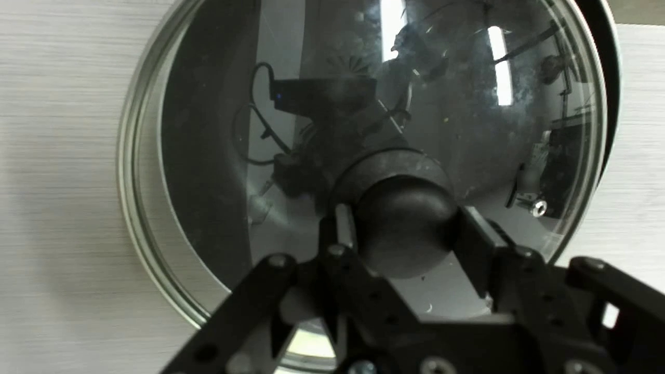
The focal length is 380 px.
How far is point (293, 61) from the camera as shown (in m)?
0.179

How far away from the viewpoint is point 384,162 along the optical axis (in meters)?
0.165

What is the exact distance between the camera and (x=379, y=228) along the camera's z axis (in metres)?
0.154

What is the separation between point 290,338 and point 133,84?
0.133m

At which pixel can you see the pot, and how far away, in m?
[607,62], 0.206 m

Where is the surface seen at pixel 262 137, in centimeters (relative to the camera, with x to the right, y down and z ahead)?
(-3.6, -2.6, 19.0)

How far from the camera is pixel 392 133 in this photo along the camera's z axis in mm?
193

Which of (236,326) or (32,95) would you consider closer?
(236,326)

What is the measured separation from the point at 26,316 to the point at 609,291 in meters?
0.430

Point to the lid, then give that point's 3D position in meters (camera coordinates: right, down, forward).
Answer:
(213, 114), at (-0.059, -0.036, 0.185)

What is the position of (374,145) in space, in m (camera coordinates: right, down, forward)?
(0.020, -0.022, 0.194)

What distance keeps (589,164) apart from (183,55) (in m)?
0.220

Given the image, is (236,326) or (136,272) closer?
(236,326)

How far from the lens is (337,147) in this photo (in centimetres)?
19.2

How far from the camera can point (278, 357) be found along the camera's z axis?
112mm

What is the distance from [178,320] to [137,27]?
0.255 m

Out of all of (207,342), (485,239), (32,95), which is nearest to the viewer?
(207,342)

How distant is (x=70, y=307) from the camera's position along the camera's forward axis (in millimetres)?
341

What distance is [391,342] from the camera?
8.2 cm
